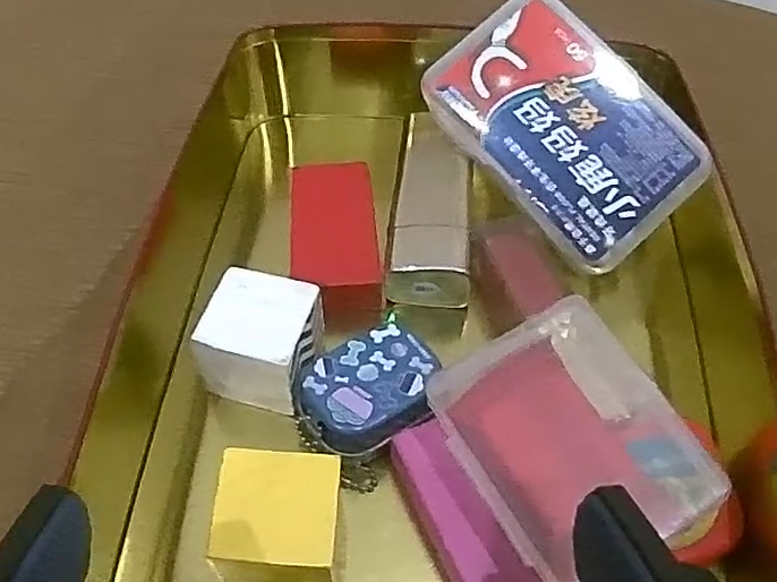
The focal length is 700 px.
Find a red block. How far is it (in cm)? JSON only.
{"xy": [333, 236], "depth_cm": 23.5}
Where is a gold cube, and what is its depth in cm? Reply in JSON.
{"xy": [280, 545], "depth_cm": 15.9}
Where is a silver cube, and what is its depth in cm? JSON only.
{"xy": [254, 335], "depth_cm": 20.0}
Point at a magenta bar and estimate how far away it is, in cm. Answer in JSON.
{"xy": [467, 533], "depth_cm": 17.4}
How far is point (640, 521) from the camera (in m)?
0.095
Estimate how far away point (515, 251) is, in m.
0.225
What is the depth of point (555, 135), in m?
0.207
